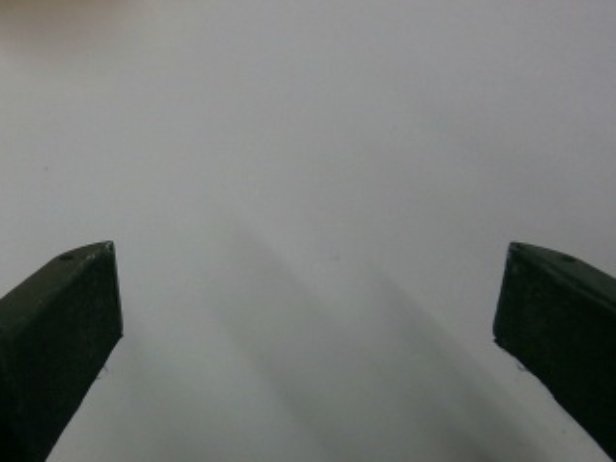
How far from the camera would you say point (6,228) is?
0.140 metres
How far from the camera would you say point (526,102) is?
0.168 metres
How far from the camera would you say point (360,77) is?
0.171 metres
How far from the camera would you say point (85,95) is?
0.164 metres
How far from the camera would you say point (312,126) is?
0.161 metres
